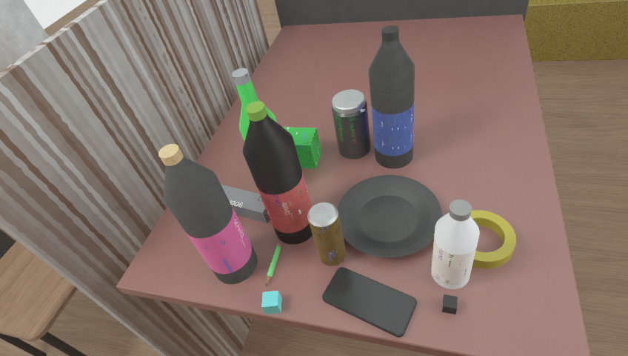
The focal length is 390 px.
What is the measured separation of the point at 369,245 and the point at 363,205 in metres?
0.106

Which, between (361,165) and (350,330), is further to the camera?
(361,165)

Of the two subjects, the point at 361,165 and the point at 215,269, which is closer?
the point at 215,269

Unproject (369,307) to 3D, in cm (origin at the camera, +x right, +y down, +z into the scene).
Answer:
(9.4, 22.1, 65.8)

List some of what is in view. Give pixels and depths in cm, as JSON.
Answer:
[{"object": "block", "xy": [449, 304], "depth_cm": 62.4}, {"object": "bottle", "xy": [455, 246], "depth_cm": 57.4}, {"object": "plate", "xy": [389, 216], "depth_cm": 78.7}]

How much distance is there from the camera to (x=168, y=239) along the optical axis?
2.792ft

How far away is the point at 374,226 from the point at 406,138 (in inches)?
7.99

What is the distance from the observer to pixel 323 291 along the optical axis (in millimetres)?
702

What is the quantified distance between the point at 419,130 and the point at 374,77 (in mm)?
278

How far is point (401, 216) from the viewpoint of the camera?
2.561 feet

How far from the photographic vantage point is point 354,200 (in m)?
0.820

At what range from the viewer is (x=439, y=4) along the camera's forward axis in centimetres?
129.9

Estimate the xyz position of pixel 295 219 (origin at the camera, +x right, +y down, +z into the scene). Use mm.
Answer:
(-34, 79, 730)

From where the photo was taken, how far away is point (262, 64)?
1319 mm

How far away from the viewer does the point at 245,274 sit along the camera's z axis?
0.737m

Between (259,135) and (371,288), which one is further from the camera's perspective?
(371,288)

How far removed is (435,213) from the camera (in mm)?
756

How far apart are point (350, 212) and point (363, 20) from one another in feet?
2.923
